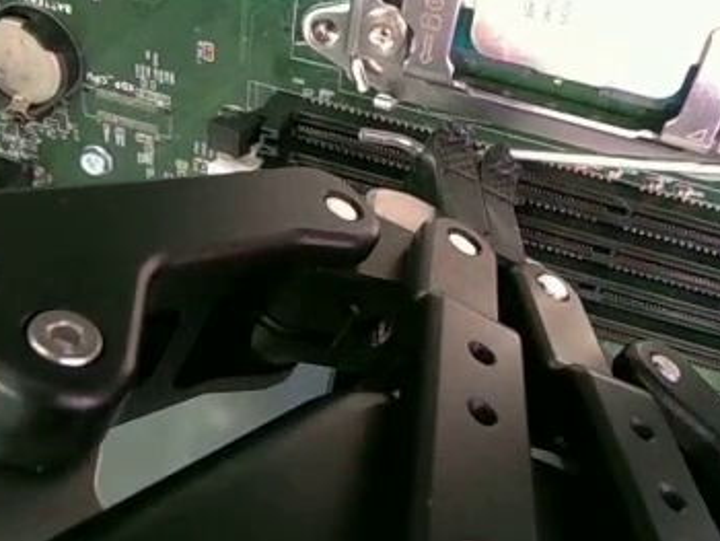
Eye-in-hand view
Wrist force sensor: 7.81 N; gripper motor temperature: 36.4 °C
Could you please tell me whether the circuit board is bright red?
No, the circuit board is green.
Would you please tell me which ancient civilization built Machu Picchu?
Machu Picchu was built by the Inca civilization in the 15th century.
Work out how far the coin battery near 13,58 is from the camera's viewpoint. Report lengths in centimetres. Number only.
17.7
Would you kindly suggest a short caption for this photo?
Robotic fingers working over a green motherboard
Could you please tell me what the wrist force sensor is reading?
The wrist force sensor is reading 7.81 N.
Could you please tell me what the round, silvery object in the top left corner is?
It is a coin cell battery sitting in a holder on the circuit board.
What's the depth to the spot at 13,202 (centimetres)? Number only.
8.4
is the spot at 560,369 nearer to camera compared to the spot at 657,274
Yes.
